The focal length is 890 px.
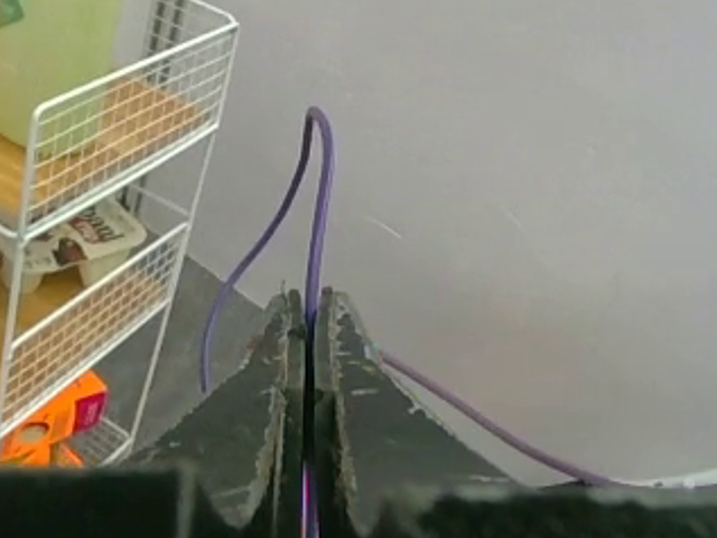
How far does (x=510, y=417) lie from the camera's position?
40.71 inches

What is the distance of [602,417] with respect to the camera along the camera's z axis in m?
0.97

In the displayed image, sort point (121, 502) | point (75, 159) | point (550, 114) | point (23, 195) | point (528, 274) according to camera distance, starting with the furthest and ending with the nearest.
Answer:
point (528, 274)
point (550, 114)
point (75, 159)
point (23, 195)
point (121, 502)

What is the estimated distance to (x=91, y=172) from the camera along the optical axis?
1.625 ft

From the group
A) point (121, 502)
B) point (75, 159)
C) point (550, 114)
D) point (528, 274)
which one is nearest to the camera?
point (121, 502)

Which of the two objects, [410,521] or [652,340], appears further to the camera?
[652,340]

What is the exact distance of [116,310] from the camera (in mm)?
651

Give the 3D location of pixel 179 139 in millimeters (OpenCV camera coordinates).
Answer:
(-117, -86, 574)

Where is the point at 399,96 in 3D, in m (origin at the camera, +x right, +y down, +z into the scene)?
(0.043, -0.187, 0.949)

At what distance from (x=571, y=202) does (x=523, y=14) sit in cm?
19.3

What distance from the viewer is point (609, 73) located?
82.9 centimetres

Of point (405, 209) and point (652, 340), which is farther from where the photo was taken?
point (405, 209)

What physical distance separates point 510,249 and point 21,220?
0.61 metres

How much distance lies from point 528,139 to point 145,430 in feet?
1.59

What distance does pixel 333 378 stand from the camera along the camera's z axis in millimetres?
105

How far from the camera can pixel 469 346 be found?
102.5 centimetres

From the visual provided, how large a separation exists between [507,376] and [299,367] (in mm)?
925

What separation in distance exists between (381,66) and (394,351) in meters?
0.33

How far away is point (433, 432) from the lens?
0.09 metres

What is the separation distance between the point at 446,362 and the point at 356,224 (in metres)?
0.19

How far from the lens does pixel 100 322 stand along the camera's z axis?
638mm

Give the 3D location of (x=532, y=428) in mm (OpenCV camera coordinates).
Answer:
(195, 178, 1023)

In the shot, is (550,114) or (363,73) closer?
(550,114)
